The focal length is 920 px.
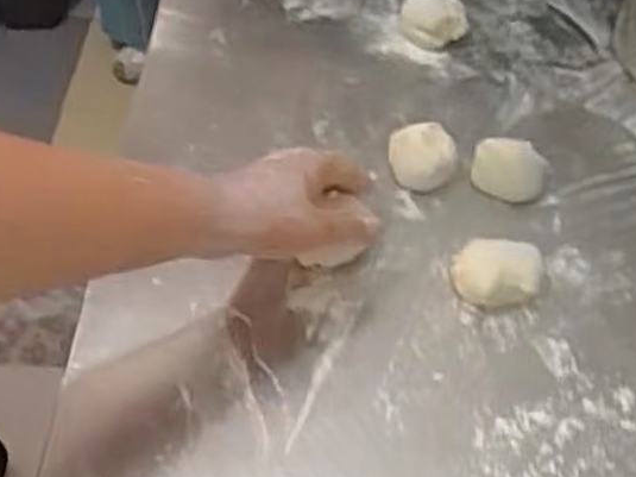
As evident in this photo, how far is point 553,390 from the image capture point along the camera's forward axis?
54.2 cm

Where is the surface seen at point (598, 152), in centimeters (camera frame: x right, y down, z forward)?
(20.5, -6.2, 67.0)

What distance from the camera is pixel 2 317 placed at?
1.461 meters

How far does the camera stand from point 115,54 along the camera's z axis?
5.965ft

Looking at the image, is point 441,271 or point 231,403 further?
point 441,271

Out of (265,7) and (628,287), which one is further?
(265,7)

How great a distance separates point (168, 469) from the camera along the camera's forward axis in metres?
0.511

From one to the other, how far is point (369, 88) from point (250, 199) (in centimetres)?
26.4

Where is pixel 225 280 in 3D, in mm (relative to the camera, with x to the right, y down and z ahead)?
(-59, 27, 586)

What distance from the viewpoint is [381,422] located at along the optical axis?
1.741ft

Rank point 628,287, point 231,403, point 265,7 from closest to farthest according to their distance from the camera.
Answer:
1. point 231,403
2. point 628,287
3. point 265,7

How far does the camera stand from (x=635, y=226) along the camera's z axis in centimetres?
62.7

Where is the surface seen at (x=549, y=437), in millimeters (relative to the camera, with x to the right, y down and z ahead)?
(135, 115, 523)

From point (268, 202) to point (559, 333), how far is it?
0.689 feet

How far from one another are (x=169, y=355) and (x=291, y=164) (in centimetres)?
14.1

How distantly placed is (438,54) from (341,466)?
0.362 meters

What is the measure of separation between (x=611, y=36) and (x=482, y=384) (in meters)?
0.341

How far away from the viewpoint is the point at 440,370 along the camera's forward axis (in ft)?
1.814

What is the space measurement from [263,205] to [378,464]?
0.525ft

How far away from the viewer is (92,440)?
0.524 meters

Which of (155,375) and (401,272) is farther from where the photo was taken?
(401,272)

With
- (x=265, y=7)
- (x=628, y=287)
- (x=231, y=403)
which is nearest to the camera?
(x=231, y=403)

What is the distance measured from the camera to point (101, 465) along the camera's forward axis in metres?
0.515
